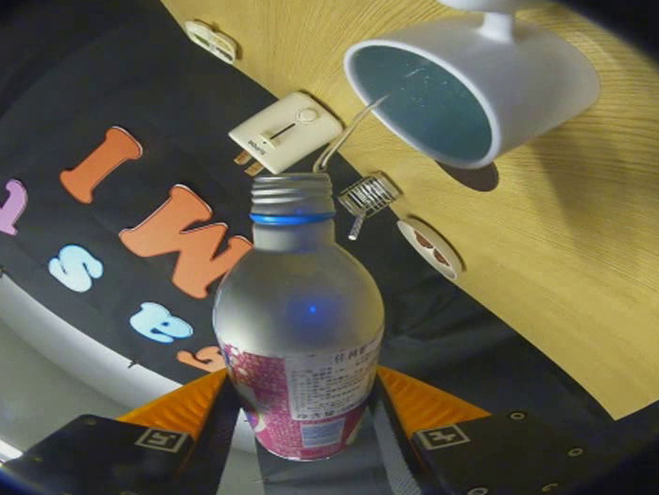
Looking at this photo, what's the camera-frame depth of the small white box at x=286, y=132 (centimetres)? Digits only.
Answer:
46.5
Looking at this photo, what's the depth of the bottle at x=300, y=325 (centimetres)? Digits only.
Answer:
9.4
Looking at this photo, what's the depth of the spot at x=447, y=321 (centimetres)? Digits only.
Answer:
116.7
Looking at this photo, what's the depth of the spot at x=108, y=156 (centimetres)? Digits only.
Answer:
68.4
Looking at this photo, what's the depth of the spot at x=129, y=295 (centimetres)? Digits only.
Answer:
91.3
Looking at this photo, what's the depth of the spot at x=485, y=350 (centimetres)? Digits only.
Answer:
102.8
